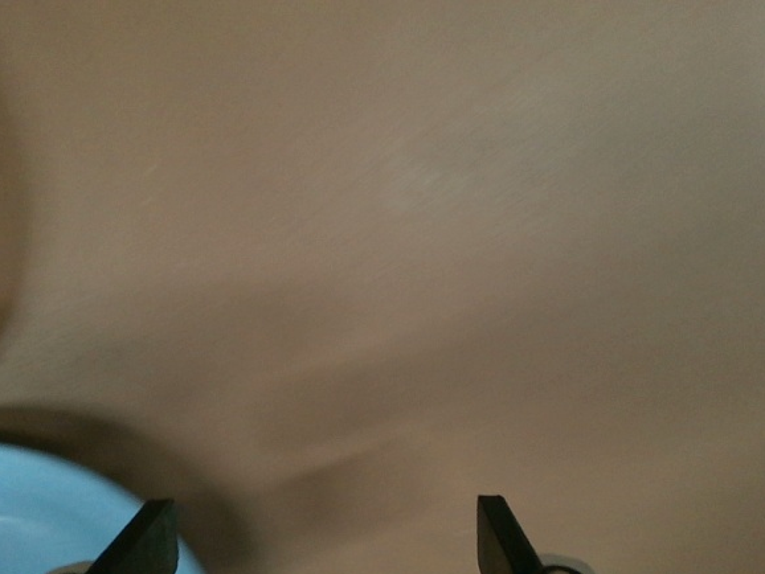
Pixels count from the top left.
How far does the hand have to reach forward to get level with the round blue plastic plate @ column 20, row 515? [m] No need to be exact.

0.03 metres

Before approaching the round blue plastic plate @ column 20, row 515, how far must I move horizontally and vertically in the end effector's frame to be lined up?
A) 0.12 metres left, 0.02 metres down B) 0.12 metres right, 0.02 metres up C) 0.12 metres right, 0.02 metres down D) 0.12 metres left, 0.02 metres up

A

